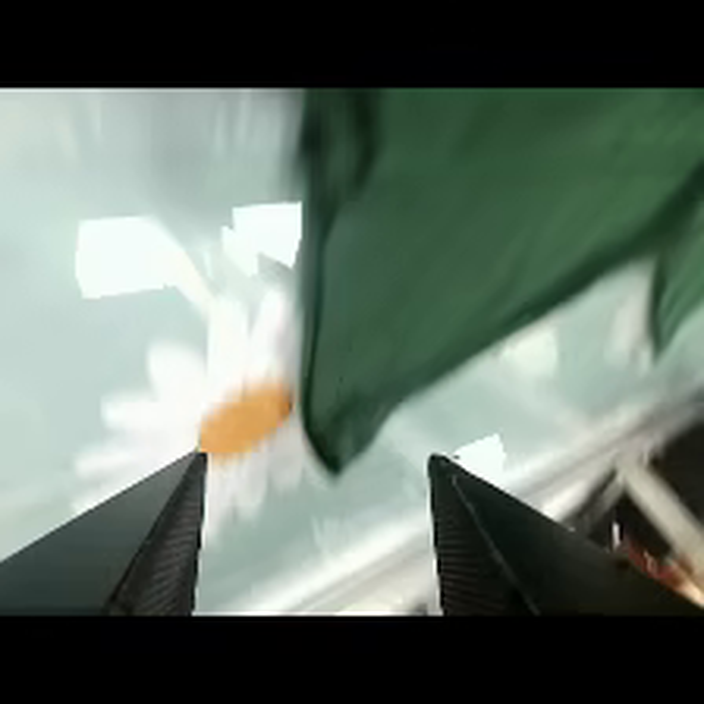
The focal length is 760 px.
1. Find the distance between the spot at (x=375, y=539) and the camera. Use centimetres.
Maybe 41.2 centimetres.
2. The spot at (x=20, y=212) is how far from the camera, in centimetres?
Maybe 15.7 centimetres.
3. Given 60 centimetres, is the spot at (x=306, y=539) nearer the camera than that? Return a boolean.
True
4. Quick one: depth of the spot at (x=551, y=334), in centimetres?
About 38.0 centimetres from the camera.
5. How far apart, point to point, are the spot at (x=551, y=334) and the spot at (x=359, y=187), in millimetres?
About 197 millimetres, straight-line.
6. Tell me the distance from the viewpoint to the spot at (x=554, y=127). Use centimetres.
Roughly 26.0 centimetres.
